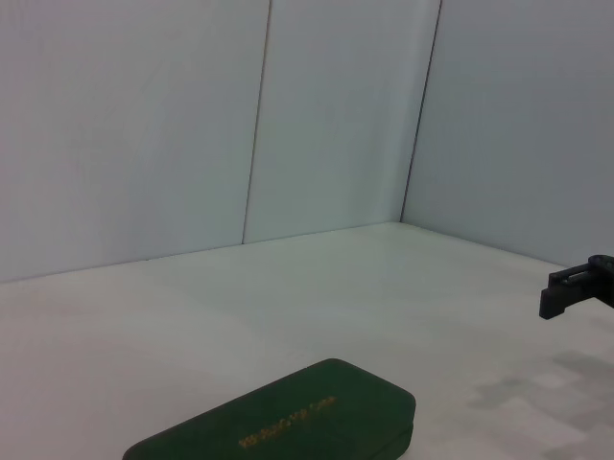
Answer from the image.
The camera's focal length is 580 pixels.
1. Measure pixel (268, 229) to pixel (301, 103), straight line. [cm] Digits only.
15.9
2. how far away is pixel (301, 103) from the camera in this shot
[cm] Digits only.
70.8
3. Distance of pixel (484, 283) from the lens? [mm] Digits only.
701
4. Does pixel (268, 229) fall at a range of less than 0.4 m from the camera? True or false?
false
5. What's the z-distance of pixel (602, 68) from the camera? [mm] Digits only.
784
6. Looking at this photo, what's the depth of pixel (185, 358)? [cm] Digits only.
41.3
